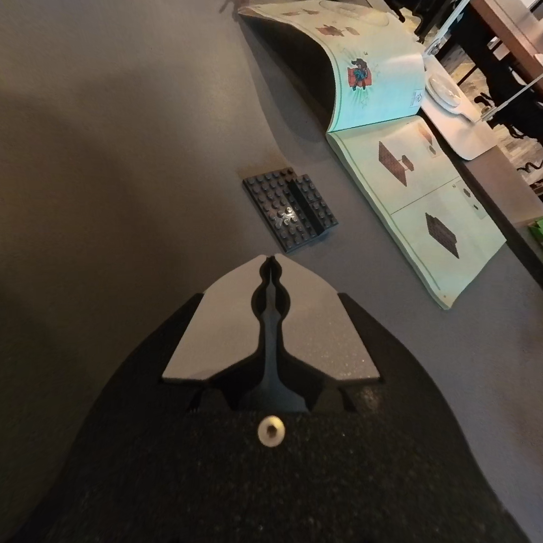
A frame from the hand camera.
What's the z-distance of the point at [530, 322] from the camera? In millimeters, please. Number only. 250
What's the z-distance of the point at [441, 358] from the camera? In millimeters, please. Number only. 187
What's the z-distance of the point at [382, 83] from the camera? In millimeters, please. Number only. 234
